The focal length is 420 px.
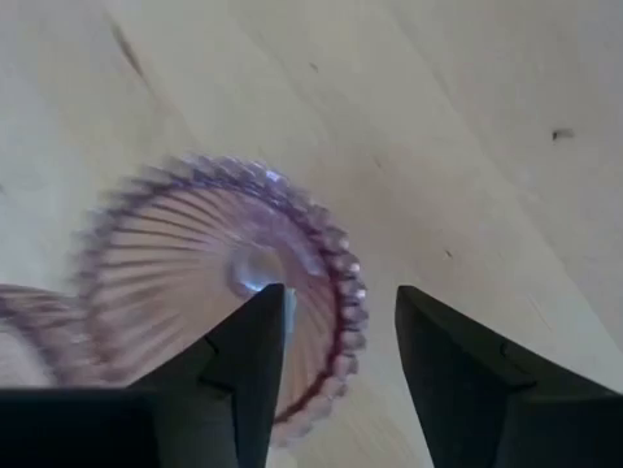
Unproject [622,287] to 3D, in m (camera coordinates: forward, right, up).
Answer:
(0.167, 0.123, -0.021)

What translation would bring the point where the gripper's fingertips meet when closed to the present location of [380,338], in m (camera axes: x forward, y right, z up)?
(0.071, 0.020, -0.026)

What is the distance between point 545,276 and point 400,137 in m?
0.081

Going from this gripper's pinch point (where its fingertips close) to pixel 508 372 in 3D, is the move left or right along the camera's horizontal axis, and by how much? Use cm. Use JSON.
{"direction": "right", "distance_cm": 2.1}

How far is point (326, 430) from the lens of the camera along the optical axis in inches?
7.38

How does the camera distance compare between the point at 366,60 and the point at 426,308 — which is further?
the point at 366,60

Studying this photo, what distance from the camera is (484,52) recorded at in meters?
0.164

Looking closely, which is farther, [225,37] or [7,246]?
[7,246]

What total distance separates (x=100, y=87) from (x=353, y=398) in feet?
0.577

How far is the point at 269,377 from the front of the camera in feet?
0.274

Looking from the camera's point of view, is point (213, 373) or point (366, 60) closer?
point (213, 373)

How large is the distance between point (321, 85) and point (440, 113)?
0.049 meters

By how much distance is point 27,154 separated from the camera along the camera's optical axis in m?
0.191

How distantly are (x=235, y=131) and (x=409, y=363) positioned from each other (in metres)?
0.123

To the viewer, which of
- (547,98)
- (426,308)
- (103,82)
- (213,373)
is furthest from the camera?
(103,82)

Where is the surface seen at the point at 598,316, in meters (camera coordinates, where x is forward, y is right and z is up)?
(0.169, 0.115, -0.033)

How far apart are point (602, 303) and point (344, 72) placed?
139 millimetres

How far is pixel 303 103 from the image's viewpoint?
175mm

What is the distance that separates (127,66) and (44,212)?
0.254 ft

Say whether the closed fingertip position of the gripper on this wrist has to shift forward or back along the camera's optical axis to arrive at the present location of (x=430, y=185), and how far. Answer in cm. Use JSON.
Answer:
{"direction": "forward", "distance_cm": 6.3}

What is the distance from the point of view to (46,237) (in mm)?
195

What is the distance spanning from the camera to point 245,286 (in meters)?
0.127

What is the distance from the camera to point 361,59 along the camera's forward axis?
170mm

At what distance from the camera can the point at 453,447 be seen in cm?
7.6

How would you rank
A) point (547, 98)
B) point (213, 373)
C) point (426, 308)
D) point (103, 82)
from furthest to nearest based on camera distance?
point (103, 82) > point (547, 98) > point (426, 308) > point (213, 373)

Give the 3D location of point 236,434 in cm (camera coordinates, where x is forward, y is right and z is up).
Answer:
(6.0, -1.1, -2.9)

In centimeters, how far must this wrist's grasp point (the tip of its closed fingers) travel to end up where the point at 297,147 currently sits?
8.8
